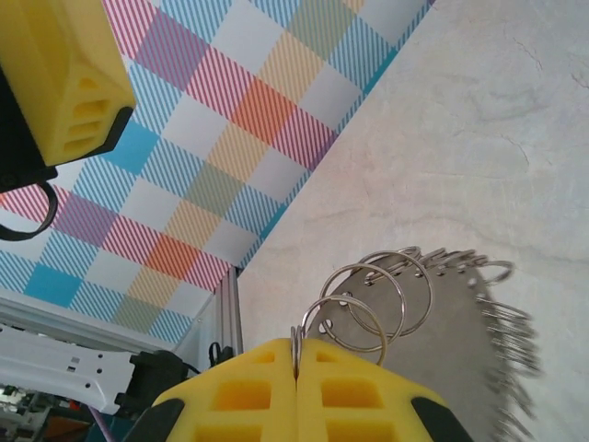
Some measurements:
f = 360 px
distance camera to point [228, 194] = 703 millimeters.
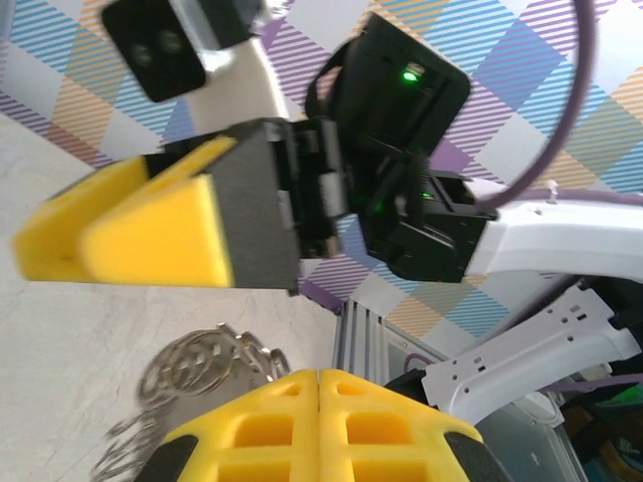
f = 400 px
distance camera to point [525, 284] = 710 millimeters.
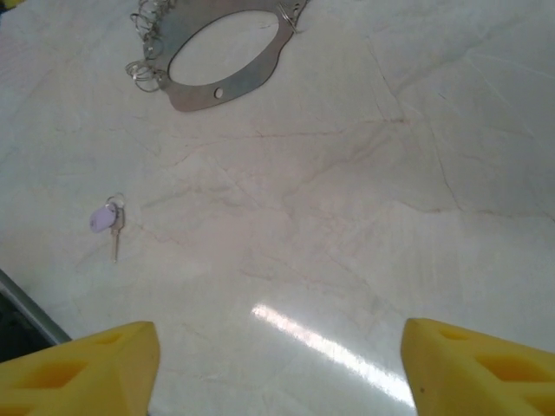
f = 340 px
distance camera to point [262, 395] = 232 millimeters.
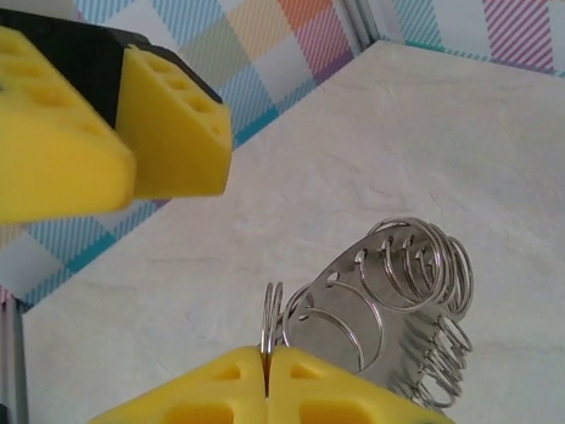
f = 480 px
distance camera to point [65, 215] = 114 millimeters.
